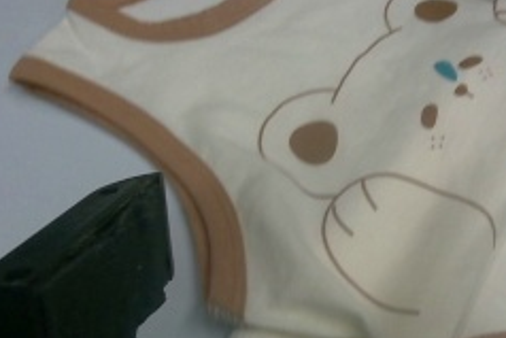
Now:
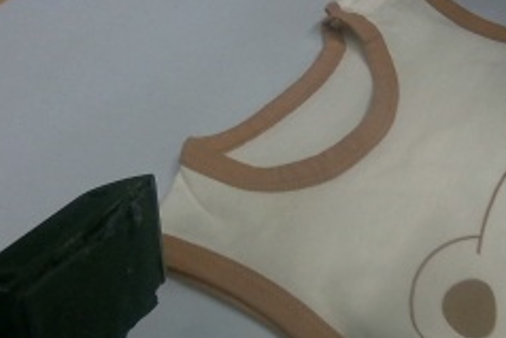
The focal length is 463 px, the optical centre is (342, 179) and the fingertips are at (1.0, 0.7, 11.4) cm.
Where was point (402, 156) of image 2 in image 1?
[280, 24]
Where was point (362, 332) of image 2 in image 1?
[212, 151]
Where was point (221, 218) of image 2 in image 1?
[98, 56]
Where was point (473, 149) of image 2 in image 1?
[346, 25]
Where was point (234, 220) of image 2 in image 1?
[111, 58]
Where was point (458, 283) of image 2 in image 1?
[308, 123]
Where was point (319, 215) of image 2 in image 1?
[192, 62]
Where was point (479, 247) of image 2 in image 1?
[334, 98]
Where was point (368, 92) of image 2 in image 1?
out of view
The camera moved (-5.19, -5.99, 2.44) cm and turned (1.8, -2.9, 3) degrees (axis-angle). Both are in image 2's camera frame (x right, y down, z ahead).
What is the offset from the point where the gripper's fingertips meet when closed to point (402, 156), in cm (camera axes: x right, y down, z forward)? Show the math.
Match in image 1: (280, 24)
Lens distortion: small
Without the rotation = (280, 24) rotated by (-1.8, 2.9, -3) degrees = (297, 44)
Shift in y = 44 - 156 = -112 px
Pixels from centre = 44 - 179 = -135 px
Depth = (focal length * move down - pixels from centre * move ahead) / shift = (463 * (-5.99) - (-135) * 2.44) / (-112) = (-2773.37 - (-329.4)) / (-112) = -2443.97 / (-112) = 21.8 cm
Right of the camera = (x - centre x) * depth / focal length = (402 - 342) * 21.8 / 463 = 2.8 cm
Down from the camera = (y - centre y) * depth / focal length = (156 - 179) * 21.8 / 463 = -1.1 cm
Offset = (right, down, depth) - fingertips = (2.8, -1.1, 21.8) - (1.0, 0.7, 11.4) = (1.8, -1.8, 10.4) cm
Would the fingertips close on that exact spot? no
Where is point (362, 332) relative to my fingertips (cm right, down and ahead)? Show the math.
Match in image 1: (212, 151)
Lens distortion: small
Without the rotation = (212, 151) rotated by (-1.8, 2.9, -3) degrees = (236, 172)
Shift in y = 172 - 332 = -160 px
Pixels from centre = 172 - 179 = -7 px
Depth = (focal length * move down - pixels from centre * move ahead) / shift = (463 * (-5.99) - (-7) * 2.44) / (-160) = (-2773.37 - (-17.08)) / (-160) = -2756.29 / (-160) = 17.2 cm
Right of the camera = (x - centre x) * depth / focal length = (362 - 342) * 17.2 / 463 = 0.7 cm
Down from the camera = (y - centre y) * depth / focal length = (332 - 179) * 17.2 / 463 = 5.7 cm
Offset = (right, down, depth) - fingertips = (0.7, 5.7, 17.2) - (1.0, 0.7, 11.4) = (-0.3, 5.0, 5.8) cm
Would the fingertips close on that exact spot? no
